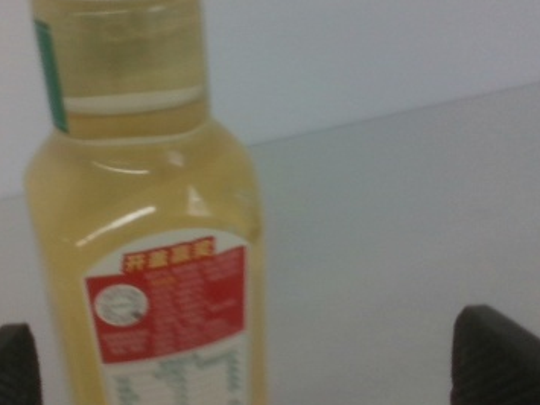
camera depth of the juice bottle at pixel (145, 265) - 0.17 m
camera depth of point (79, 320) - 0.18 m
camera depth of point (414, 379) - 0.30 m
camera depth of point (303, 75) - 0.47 m
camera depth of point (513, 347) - 0.10 m
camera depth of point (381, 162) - 0.47 m
